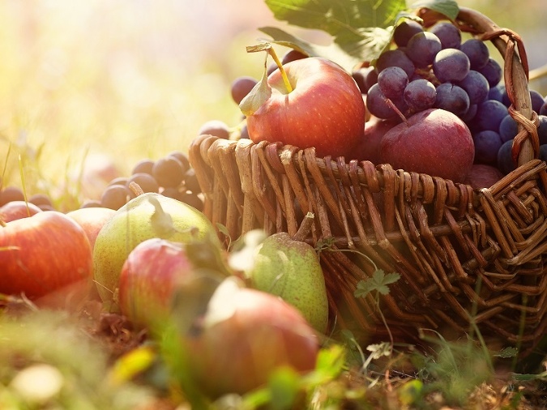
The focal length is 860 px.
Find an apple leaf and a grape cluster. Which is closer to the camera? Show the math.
Apple leaf: pixel (257, 94), depth ≈ 58.8 cm
Grape cluster: pixel (155, 180), depth ≈ 69.1 cm
Comparison: 58.8 < 69.1
Closer to the camera: apple leaf
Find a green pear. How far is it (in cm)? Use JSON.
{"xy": [137, 232], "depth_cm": 54.2}
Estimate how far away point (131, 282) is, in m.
0.488
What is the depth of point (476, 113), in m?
0.644
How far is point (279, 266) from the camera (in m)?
0.516
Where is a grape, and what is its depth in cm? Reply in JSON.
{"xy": [450, 66], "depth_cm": 61.6}
